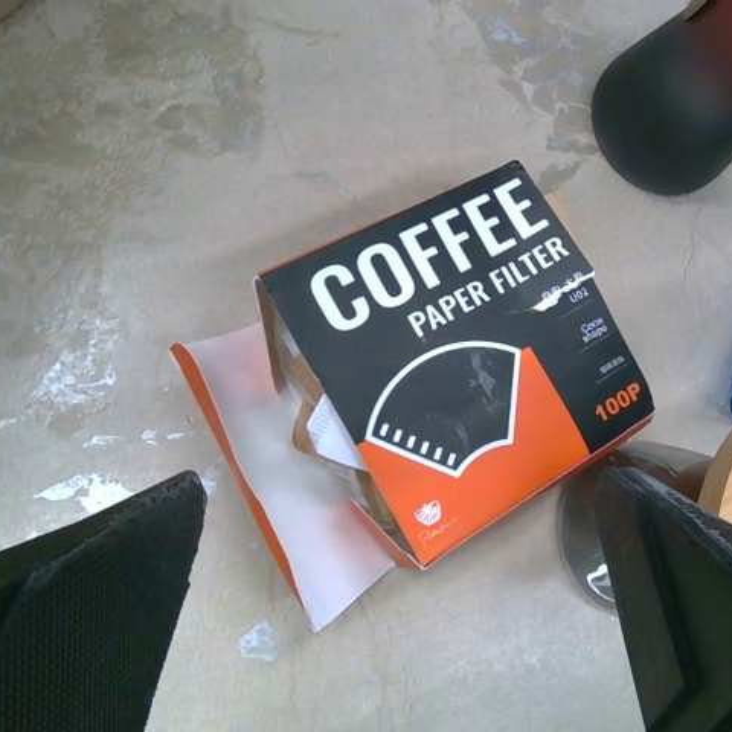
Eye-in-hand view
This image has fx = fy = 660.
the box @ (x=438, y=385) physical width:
17.9 centimetres
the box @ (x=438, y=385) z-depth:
26.8 centimetres
